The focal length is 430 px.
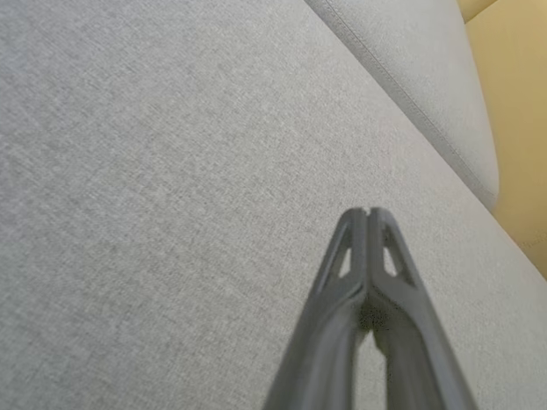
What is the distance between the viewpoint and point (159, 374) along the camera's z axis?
0.546 ft

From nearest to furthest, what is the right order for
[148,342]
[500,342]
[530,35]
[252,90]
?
[148,342] < [252,90] < [500,342] < [530,35]

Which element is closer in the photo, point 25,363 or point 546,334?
point 25,363

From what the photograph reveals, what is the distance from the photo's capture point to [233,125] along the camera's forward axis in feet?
0.786

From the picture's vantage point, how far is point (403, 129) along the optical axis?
419mm

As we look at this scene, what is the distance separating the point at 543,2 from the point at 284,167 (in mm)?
1348

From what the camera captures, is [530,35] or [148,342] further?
[530,35]

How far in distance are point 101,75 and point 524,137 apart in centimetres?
89.2

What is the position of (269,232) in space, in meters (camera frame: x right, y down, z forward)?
(-0.001, 0.014, 0.221)

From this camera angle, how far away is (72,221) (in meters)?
0.168

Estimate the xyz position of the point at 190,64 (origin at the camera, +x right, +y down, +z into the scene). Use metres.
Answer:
(-0.043, -0.076, 0.240)

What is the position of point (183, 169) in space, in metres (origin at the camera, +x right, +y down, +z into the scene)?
(-0.040, -0.016, 0.206)

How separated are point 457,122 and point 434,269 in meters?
0.444

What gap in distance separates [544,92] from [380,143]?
78.4 centimetres

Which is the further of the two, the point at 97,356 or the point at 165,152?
the point at 165,152

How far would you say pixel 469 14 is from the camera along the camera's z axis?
1.509 m

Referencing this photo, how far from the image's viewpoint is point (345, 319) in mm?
73

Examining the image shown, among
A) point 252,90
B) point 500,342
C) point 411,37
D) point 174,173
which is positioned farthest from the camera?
point 411,37

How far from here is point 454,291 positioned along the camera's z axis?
0.317m

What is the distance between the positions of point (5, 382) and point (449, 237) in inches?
12.23

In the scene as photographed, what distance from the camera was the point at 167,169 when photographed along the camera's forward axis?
201 millimetres

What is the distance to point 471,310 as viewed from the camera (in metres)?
0.319

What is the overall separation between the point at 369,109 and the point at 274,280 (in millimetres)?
219
